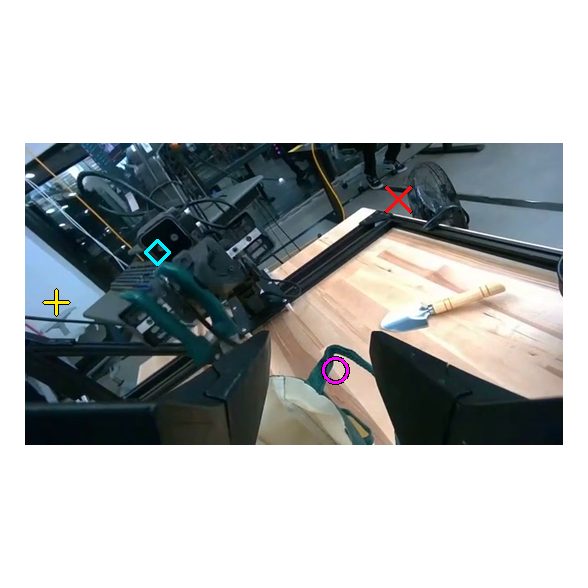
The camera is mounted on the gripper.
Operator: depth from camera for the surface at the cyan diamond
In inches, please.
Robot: 12.4
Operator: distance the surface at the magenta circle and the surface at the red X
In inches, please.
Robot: 105.2
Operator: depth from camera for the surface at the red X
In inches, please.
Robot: 106.0
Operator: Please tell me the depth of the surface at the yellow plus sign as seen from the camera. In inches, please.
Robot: 105.4
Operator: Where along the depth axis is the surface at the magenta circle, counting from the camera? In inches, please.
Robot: 16.7
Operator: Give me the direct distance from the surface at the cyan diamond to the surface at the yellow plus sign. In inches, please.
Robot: 128.7
